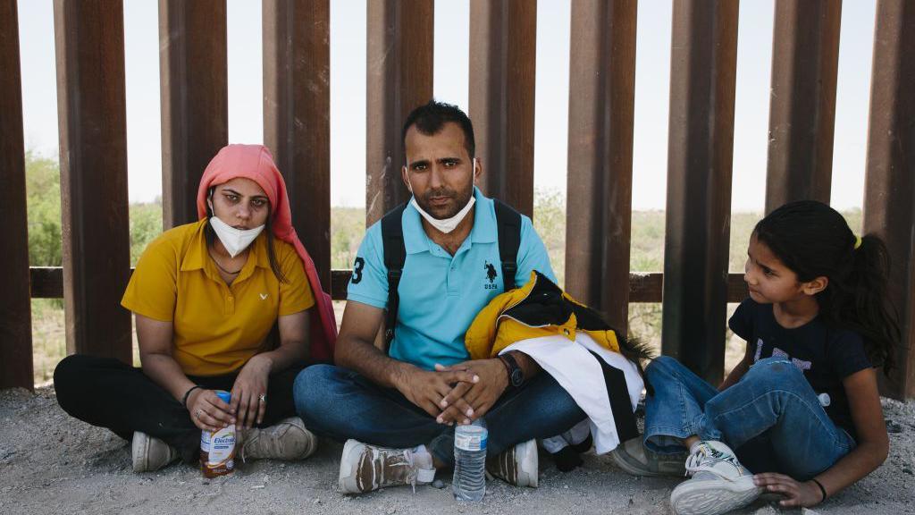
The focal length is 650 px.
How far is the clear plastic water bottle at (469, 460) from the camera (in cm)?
228.7
